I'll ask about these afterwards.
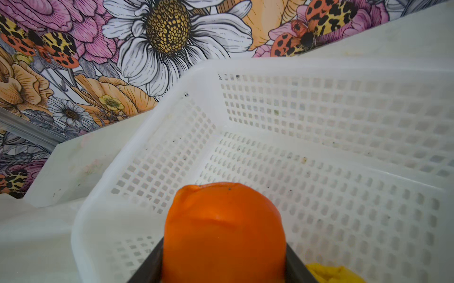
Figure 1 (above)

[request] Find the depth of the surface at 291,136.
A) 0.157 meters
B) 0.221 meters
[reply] B) 0.221 meters
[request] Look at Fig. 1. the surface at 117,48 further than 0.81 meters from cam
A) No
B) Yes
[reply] A) No
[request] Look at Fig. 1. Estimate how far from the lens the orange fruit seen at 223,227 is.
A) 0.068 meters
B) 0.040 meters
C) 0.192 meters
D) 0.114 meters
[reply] A) 0.068 meters
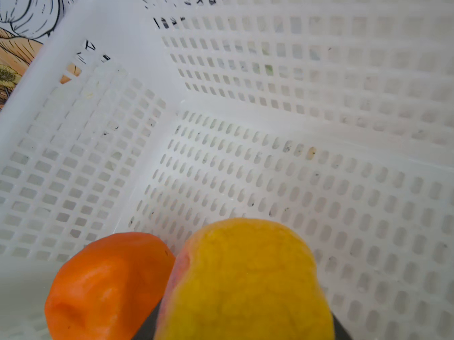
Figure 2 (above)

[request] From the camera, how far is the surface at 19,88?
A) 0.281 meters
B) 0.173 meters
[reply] B) 0.173 meters
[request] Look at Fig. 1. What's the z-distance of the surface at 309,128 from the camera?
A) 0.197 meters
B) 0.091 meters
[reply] A) 0.197 meters
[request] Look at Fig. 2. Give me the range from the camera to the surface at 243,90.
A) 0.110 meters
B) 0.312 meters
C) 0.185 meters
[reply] C) 0.185 meters
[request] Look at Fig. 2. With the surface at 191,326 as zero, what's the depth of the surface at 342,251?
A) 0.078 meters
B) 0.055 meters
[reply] A) 0.078 meters
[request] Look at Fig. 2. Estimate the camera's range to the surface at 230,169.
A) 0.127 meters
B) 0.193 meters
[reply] B) 0.193 meters
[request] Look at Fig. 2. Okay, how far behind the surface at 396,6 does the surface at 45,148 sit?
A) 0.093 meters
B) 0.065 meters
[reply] A) 0.093 meters
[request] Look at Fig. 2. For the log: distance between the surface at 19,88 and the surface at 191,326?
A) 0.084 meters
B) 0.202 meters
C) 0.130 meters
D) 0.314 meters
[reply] B) 0.202 meters
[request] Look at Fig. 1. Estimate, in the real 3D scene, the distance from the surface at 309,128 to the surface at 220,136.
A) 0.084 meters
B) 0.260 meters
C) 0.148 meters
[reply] C) 0.148 meters
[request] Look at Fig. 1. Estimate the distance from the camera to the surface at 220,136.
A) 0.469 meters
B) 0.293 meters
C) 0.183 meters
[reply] B) 0.293 meters
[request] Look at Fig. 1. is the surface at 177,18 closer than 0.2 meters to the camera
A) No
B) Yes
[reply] A) No
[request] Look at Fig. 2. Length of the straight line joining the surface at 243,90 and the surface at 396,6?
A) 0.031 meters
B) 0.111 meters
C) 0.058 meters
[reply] B) 0.111 meters
